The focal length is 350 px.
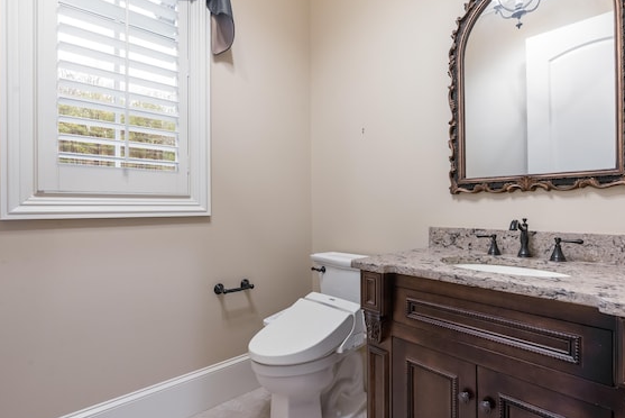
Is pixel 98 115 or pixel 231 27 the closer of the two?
pixel 98 115

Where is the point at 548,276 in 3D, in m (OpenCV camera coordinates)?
(0.73, 0.21, 1.10)

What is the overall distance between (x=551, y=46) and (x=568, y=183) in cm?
54

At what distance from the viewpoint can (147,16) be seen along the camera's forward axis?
1.69 meters

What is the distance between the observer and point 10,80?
135 centimetres

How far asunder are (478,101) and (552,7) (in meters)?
0.42

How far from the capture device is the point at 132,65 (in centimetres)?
164

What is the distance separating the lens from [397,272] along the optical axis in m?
1.19

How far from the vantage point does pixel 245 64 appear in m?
2.04

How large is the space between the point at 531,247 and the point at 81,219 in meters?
1.87

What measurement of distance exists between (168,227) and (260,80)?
3.33 feet

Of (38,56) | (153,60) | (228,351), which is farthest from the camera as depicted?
(228,351)

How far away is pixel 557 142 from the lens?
135cm

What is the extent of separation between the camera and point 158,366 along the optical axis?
5.81ft

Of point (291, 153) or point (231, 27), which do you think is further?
point (291, 153)

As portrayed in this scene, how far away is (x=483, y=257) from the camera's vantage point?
1418 millimetres

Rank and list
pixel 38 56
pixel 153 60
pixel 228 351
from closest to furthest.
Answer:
pixel 38 56
pixel 153 60
pixel 228 351

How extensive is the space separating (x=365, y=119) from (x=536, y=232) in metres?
1.04

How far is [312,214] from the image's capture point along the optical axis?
239 cm

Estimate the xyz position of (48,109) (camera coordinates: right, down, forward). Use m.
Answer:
(-1.06, -0.40, 1.43)

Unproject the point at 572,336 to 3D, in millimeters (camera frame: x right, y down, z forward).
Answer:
(624, 304, 854)

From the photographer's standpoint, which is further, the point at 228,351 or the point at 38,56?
the point at 228,351

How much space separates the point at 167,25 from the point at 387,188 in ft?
4.57
